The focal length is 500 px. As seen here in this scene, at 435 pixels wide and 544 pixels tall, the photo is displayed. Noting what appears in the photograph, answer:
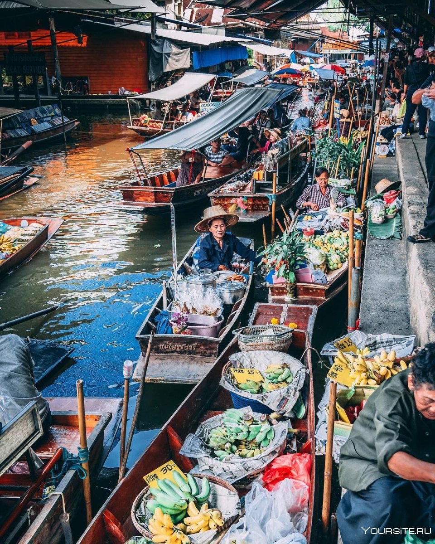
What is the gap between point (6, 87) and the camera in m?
27.4

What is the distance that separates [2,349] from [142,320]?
10.7ft

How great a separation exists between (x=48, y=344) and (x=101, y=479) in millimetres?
2225

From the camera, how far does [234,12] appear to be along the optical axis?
33.4ft

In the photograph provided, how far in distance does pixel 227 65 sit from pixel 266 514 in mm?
35804

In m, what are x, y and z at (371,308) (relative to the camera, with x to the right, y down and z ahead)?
(1.56, 0.37, 5.01)

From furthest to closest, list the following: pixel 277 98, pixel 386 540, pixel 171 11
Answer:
pixel 171 11
pixel 277 98
pixel 386 540

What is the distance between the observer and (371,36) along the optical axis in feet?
53.6

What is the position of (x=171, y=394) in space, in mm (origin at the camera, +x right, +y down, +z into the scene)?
(-513, 1381, 5578)

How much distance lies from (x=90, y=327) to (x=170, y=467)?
13.6ft

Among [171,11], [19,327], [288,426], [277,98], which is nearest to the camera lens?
[288,426]

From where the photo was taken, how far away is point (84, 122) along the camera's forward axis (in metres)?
23.5

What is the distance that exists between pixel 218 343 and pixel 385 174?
5871 millimetres

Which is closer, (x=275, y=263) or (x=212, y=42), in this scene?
(x=275, y=263)

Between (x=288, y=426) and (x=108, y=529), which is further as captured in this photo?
(x=288, y=426)

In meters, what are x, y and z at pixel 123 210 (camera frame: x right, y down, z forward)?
(-1.87, -1.23, 9.85)

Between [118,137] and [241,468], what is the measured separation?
738 inches

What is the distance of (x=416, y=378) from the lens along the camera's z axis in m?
2.29

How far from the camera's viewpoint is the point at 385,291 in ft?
17.5

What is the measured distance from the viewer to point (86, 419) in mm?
4301

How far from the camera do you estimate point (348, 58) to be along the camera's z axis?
57438 millimetres

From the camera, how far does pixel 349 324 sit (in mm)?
4684

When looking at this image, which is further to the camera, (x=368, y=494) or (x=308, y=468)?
(x=308, y=468)
